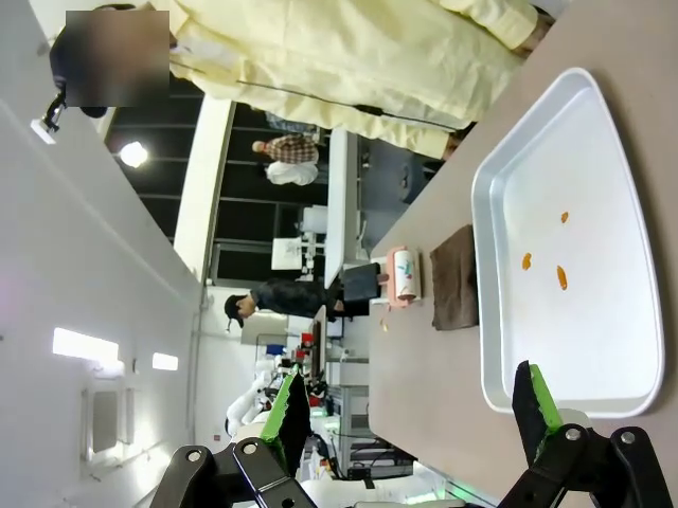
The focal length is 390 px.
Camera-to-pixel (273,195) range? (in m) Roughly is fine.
6.3m.
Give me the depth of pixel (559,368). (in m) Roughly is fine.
0.4m.
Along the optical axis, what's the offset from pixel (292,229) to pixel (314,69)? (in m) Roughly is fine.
-5.7m.
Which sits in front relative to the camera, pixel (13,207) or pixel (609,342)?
Pixel (609,342).
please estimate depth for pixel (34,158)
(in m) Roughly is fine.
1.6m.
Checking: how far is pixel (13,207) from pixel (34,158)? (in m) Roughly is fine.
0.3m.
